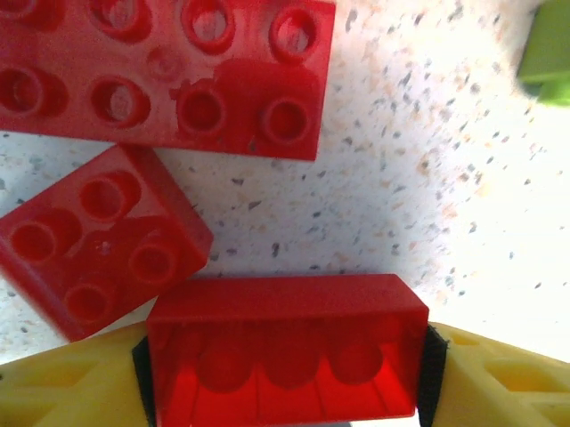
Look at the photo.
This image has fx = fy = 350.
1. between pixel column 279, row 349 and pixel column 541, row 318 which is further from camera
pixel column 541, row 318
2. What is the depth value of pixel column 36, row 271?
2.9 inches
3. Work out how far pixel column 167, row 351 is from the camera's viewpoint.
3.0 inches
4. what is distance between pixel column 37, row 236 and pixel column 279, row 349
2.2 inches
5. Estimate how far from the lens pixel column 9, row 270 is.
2.9 inches
